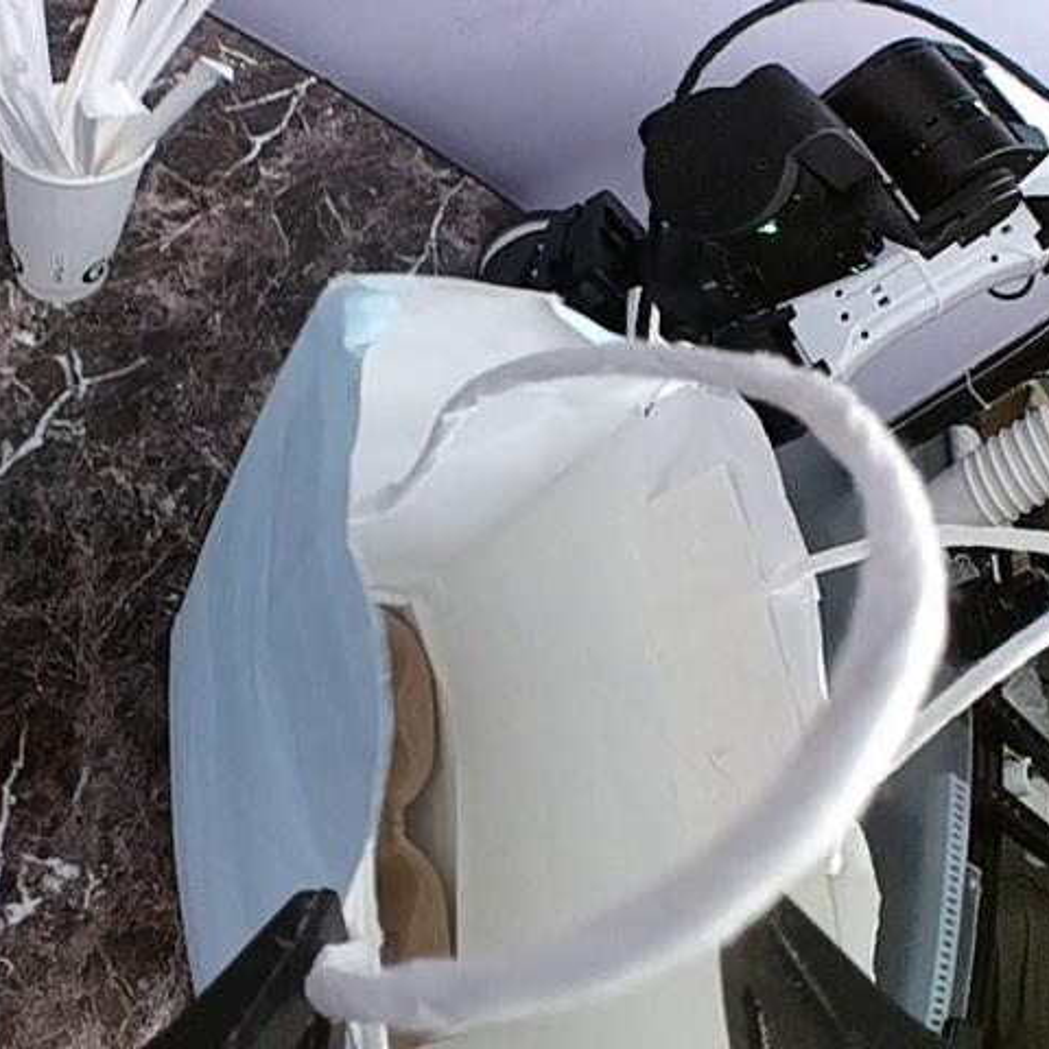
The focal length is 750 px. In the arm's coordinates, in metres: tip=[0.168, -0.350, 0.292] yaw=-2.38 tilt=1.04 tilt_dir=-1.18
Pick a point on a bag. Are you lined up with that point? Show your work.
Bag: pixel (573, 519)
Going straight down, the gripper lands at: (221, 900)
Offset right in the picture ≈ 0.079 m
Offset up in the picture ≈ 0.137 m
Picture right, in the arm's axes = (cos(yaw), sin(yaw)) = (cos(-2.38), sin(-2.38)) = (-0.724, -0.690)
Picture up, in the arm's axes = (-sin(yaw), cos(yaw)) = (0.690, -0.724)
Move = offset right × picture right + offset up × picture up = 0.079 × (-0.724, -0.690) + 0.137 × (0.690, -0.724) = (0.037, -0.154) m
New position = tip + move = (0.168, -0.350) + (0.037, -0.154) = (0.205, -0.504) m
Distance to move = √(0.037² + (-0.154)²) = 0.158 m
Lined up (within 0.02 m)? 0.158 ≥ 0.02, so no
